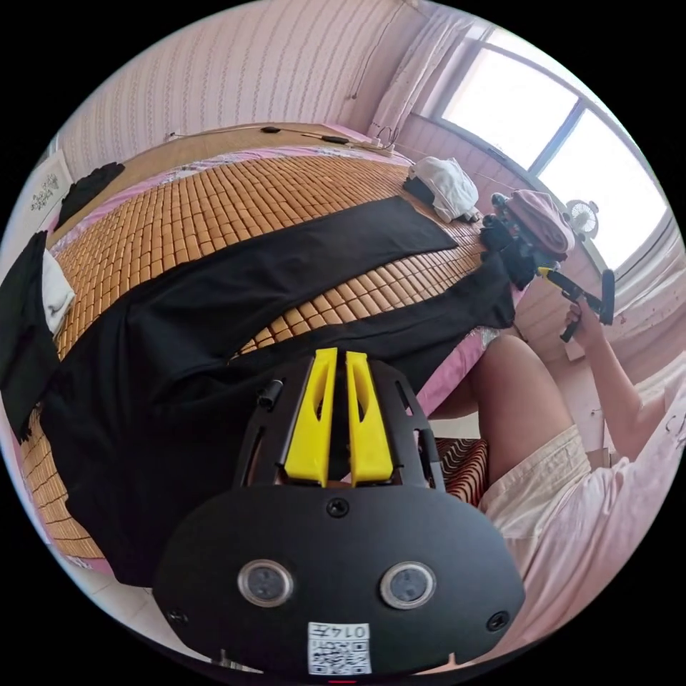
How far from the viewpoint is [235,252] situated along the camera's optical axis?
305 millimetres

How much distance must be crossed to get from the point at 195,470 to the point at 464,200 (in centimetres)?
107.7

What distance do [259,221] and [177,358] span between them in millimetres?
333

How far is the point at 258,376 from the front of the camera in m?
0.230

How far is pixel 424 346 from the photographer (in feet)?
1.098

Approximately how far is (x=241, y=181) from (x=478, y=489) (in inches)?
37.34

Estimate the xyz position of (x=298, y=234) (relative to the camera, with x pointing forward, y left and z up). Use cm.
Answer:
(36.6, 9.8, 23.7)

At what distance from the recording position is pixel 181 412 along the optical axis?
186 mm

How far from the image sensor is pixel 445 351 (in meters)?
0.350

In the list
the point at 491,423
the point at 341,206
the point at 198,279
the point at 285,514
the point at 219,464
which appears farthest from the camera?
the point at 341,206

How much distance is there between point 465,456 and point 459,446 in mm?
37

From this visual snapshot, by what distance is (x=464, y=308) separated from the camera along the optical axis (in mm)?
412

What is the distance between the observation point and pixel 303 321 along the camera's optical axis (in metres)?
0.293

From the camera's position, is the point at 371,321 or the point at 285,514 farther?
the point at 371,321

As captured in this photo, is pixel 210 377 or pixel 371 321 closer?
pixel 210 377

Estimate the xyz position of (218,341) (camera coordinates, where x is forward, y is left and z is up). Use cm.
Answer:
(24.2, 17.4, 1.2)

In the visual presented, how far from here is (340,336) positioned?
11.44 inches

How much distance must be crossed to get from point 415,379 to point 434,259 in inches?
13.82

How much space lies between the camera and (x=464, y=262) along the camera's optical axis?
517 millimetres

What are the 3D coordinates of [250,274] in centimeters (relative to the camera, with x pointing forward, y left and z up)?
(29.6, 15.7, 12.5)

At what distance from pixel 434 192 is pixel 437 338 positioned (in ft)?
2.092

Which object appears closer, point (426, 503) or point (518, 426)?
point (426, 503)

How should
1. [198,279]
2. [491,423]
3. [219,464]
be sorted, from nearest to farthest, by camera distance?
[219,464] < [198,279] < [491,423]
